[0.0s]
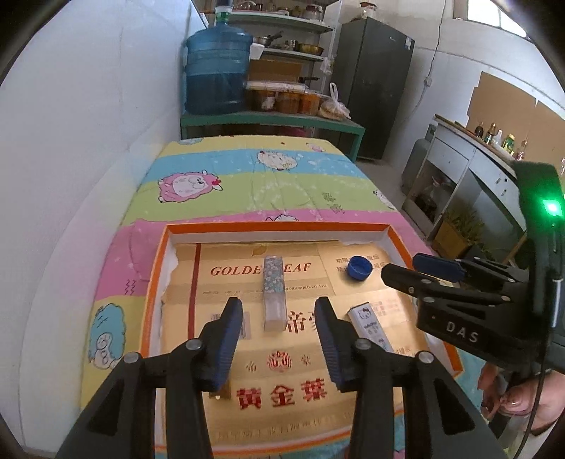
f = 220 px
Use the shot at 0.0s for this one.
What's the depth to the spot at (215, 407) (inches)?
5.3
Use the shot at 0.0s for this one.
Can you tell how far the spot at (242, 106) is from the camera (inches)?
29.7
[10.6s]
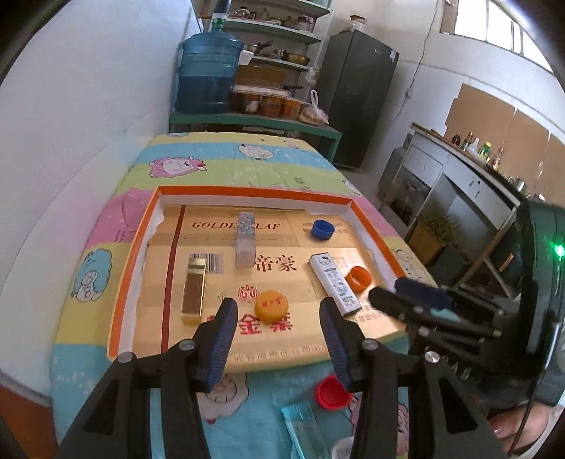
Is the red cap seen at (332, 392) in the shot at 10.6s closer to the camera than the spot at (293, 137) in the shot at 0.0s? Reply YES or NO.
YES
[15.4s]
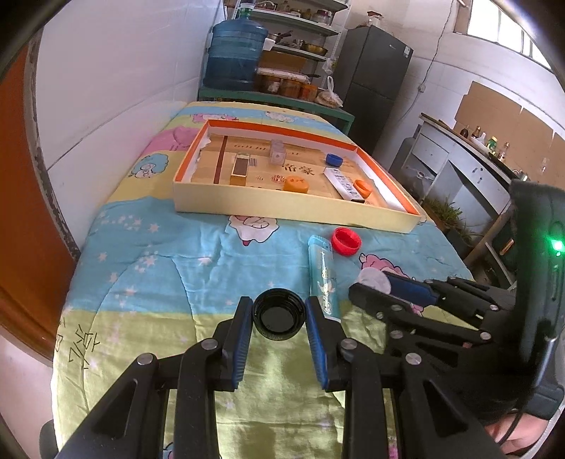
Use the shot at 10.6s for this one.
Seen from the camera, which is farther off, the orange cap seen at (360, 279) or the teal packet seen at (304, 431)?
orange cap
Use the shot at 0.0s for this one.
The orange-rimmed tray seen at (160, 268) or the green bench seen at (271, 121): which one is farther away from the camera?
green bench
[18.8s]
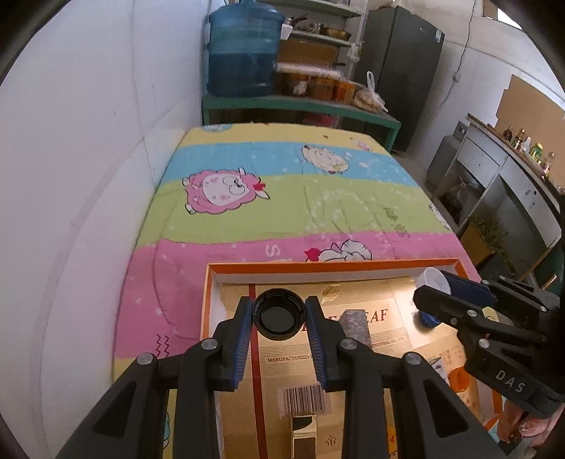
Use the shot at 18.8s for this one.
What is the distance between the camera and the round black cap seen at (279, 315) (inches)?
4.8
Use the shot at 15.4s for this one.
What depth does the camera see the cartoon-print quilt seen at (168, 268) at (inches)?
5.9
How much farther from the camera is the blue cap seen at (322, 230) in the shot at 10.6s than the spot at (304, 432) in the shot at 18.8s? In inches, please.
7.4
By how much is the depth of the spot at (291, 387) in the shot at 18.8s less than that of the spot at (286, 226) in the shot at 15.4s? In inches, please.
2.6
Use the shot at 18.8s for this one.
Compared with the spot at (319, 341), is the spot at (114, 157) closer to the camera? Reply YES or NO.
NO
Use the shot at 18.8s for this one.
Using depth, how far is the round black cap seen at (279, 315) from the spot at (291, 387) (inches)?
2.8
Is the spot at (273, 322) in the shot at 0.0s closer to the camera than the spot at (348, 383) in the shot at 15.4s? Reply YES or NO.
NO
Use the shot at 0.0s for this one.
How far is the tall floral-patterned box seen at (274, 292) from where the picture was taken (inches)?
7.7
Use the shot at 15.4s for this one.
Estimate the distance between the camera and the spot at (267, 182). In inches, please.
10.2
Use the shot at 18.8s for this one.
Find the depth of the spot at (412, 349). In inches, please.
6.6
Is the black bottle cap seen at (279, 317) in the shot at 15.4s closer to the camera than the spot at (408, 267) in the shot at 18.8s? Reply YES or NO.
YES
